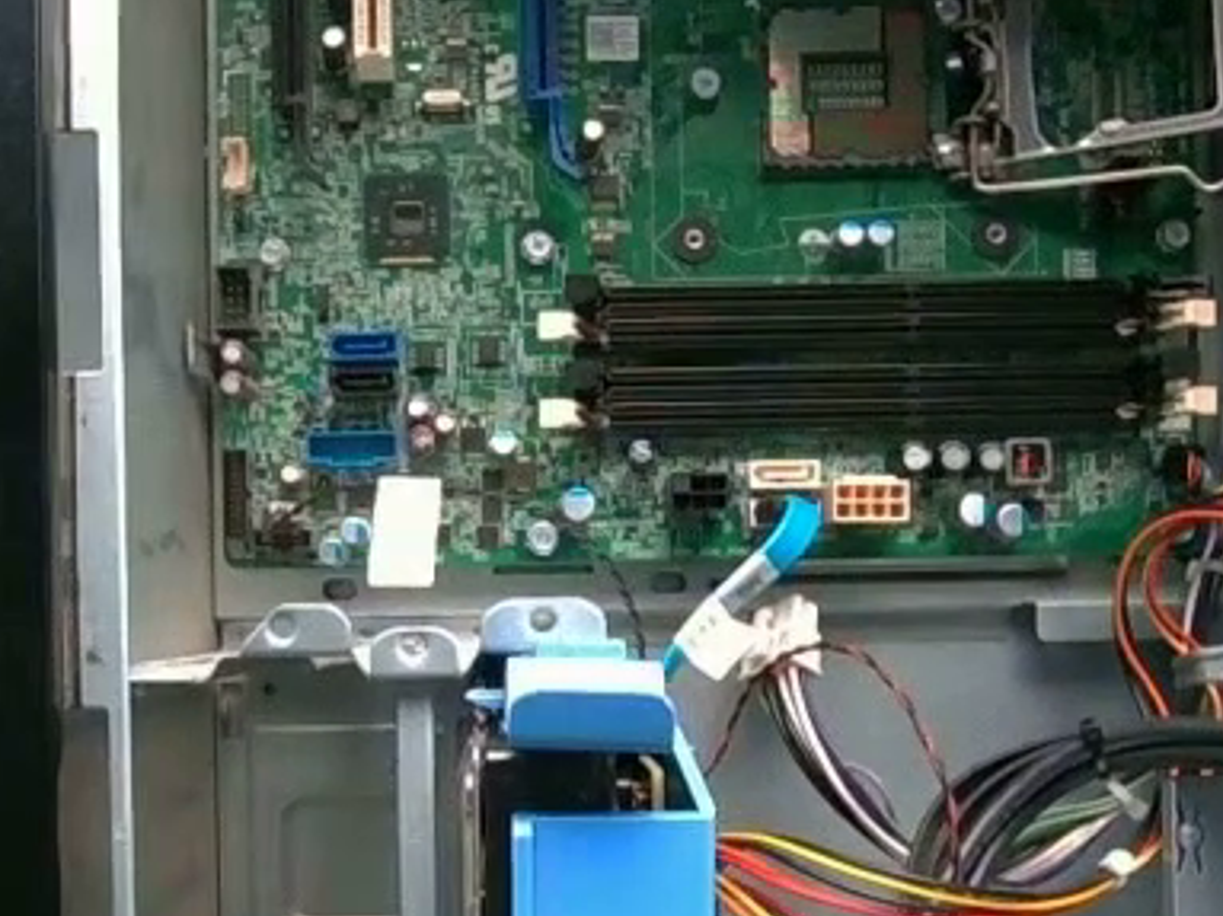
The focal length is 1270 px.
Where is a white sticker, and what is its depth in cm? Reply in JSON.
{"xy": [410, 502], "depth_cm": 25.8}
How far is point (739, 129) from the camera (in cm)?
31.1
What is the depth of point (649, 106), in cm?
31.2
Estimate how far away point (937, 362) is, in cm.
30.7
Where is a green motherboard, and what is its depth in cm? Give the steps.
Pixel: (461, 221)
Edges: (215, 204), (1192, 204)
Size in the image = 1192 - 215 = 977 px
True size ≈ 24.1 cm
Distance from the camera = focal length × true size / size in the image = 1270 × 24.1 / 977 = 31.3 cm
